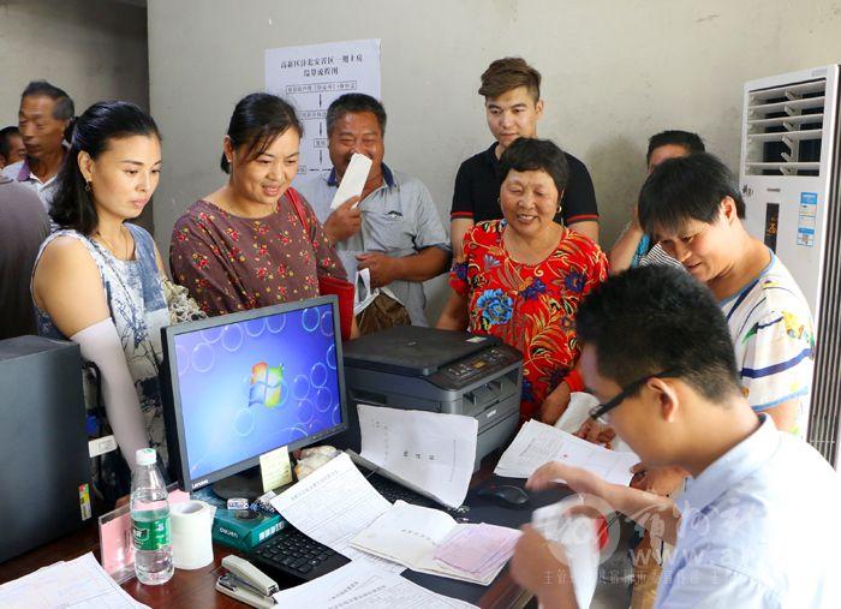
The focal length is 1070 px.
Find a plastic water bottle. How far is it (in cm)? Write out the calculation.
Position in the image: (150, 521)
Endpoints: (145, 448), (155, 585)
Apparent size = √((155 − 145)² + (585 − 448)²) = 137 px
True size ≈ 23.8 cm
Distance = focal length × true size / apparent size = 1070 × 23.8 / 137 = 185.9 cm
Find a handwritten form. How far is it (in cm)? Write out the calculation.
Position in the image: (565, 452)
Endpoints: (508, 448), (637, 463)
Apparent size = √((637 − 508)² + (463 − 448)²) = 130 px
True size ≈ 28.2 cm
Distance = focal length × true size / apparent size = 1070 × 28.2 / 130 = 232.1 cm
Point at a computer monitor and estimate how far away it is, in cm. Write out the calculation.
Position in the image: (250, 389)
Endpoints: (171, 466), (337, 312)
Apparent size = √((337 − 171)² + (466 − 312)²) = 226 px
True size ≈ 43.8 cm
Distance = focal length × true size / apparent size = 1070 × 43.8 / 226 = 207.4 cm
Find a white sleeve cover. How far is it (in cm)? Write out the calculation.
Position in the image: (115, 386)
Endpoints: (95, 323), (133, 469)
Apparent size = √((133 − 95)² + (469 − 323)²) = 151 px
True size ≈ 29.8 cm
Distance = focal length × true size / apparent size = 1070 × 29.8 / 151 = 211.2 cm
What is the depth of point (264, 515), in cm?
199.4
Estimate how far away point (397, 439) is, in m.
2.26
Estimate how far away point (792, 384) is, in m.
2.05
